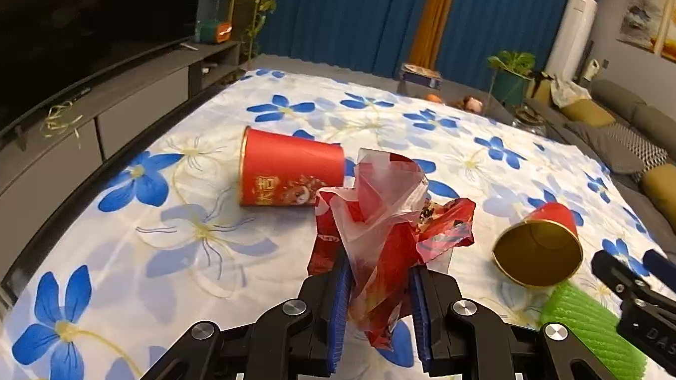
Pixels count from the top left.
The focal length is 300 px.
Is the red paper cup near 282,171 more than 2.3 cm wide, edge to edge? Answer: yes
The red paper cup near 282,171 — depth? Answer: 21.8 cm
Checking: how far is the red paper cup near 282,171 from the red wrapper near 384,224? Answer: 13.9 cm
